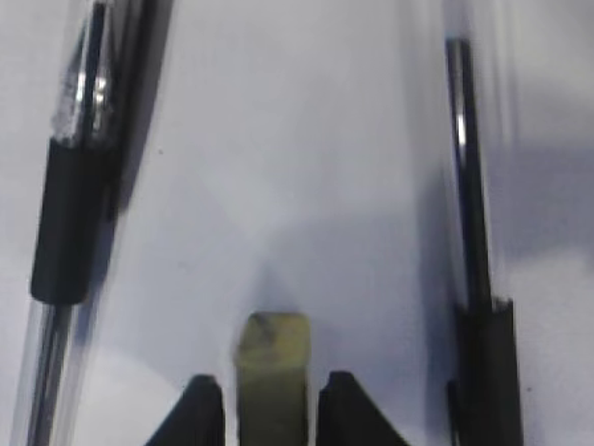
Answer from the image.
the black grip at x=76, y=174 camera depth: 11 centimeters
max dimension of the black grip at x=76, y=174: 3 centimeters
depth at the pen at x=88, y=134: 11 centimeters
